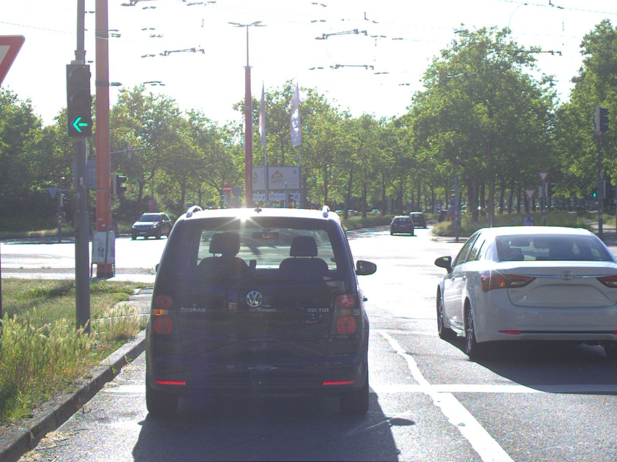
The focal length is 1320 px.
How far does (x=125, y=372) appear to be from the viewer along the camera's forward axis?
1257 cm

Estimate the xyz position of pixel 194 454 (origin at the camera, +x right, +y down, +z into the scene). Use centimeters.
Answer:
(-75, 147, 874)

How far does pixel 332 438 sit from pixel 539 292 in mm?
4744

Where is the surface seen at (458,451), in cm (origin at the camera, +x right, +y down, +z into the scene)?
(100, 146, 881)

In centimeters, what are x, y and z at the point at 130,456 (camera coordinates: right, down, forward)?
(-118, 148, 872)

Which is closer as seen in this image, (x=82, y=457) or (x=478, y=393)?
(x=82, y=457)

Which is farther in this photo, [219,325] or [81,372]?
[81,372]

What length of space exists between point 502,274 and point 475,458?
5.25 meters

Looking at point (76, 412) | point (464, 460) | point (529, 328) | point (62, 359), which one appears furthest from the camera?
point (529, 328)

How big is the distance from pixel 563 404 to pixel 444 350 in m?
4.80

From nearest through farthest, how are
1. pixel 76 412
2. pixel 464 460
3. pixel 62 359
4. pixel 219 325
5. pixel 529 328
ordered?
pixel 464 460, pixel 219 325, pixel 76 412, pixel 62 359, pixel 529 328

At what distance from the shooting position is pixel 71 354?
11.4 meters

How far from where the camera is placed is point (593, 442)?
9218 mm

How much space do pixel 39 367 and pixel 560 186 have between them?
63031mm

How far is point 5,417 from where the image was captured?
9.01 metres

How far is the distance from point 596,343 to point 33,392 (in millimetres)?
5961

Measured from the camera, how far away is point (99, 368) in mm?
12179

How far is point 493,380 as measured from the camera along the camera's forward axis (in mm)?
12660

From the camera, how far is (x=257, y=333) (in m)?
9.41

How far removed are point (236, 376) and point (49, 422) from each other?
1.33 meters

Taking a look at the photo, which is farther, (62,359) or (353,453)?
(62,359)

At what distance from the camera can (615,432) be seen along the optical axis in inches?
382

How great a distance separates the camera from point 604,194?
6651cm
